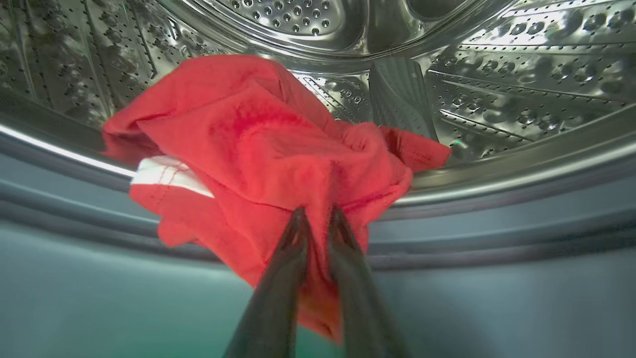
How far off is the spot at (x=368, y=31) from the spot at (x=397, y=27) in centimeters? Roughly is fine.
3cm

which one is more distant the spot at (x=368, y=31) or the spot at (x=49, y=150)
The spot at (x=368, y=31)

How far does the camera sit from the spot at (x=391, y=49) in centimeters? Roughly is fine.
30cm

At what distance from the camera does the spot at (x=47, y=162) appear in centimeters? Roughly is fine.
11cm

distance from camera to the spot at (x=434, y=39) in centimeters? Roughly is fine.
27cm

